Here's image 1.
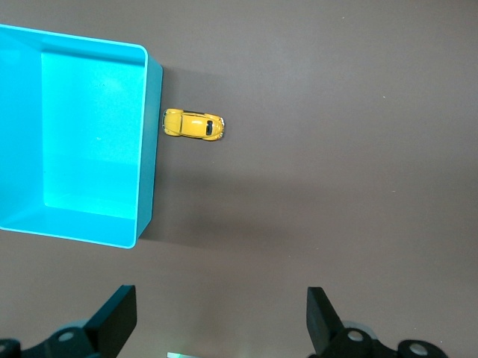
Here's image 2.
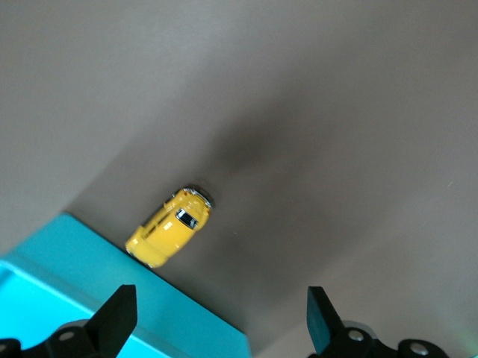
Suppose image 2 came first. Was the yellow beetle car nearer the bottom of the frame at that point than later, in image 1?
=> yes
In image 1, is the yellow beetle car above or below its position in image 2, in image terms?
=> above
